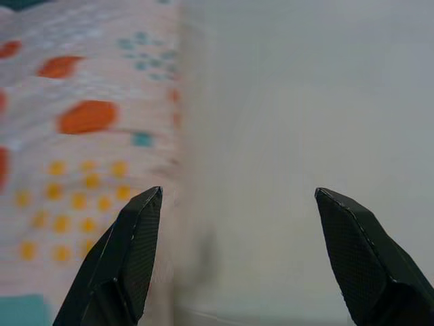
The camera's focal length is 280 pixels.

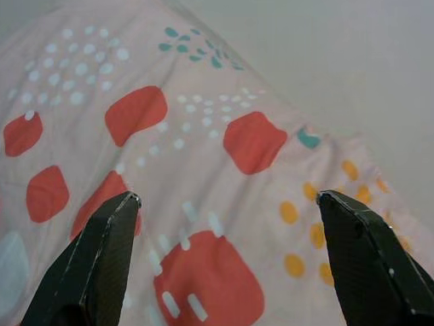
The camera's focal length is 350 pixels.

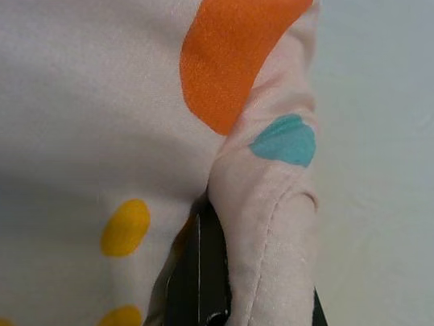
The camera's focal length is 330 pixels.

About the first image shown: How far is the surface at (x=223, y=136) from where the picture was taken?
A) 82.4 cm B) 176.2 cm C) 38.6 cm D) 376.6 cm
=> C) 38.6 cm
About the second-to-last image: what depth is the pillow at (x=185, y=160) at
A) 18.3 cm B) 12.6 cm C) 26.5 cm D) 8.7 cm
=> C) 26.5 cm
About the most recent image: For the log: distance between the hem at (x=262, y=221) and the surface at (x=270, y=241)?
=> 0.4 cm.
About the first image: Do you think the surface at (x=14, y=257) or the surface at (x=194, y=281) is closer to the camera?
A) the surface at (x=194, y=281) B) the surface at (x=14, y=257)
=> B) the surface at (x=14, y=257)
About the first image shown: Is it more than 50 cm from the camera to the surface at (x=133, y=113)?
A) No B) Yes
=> A) No
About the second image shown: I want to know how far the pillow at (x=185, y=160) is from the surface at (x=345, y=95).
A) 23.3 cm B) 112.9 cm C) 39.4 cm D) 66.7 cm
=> A) 23.3 cm
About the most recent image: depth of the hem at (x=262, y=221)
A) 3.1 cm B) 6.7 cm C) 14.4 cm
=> B) 6.7 cm
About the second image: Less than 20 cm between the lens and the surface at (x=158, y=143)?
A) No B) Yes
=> A) No
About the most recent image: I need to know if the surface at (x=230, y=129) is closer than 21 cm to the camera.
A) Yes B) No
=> A) Yes
